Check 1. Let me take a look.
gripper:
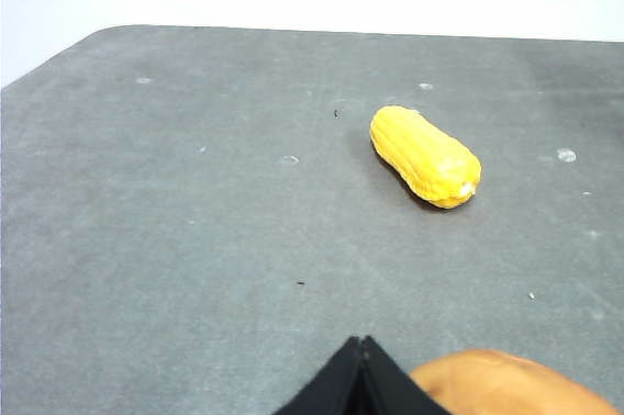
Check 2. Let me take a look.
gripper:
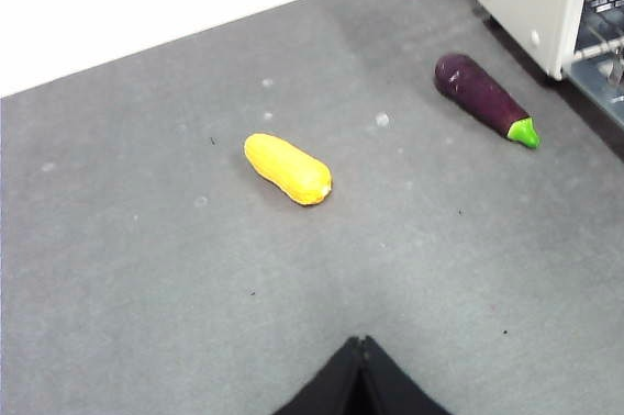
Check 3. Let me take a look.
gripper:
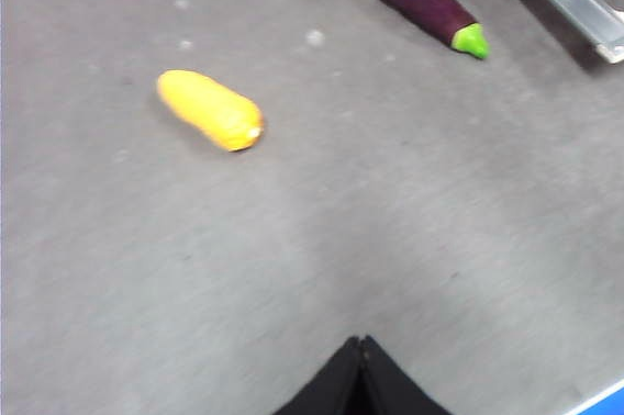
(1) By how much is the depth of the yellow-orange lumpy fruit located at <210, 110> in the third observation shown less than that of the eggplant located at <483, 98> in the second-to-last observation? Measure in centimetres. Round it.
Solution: 9 centimeters
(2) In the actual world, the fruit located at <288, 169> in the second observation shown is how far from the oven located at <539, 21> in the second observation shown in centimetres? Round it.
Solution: 31 centimeters
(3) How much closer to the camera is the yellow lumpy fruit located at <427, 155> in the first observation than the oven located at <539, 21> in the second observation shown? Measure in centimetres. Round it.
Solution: 20 centimeters
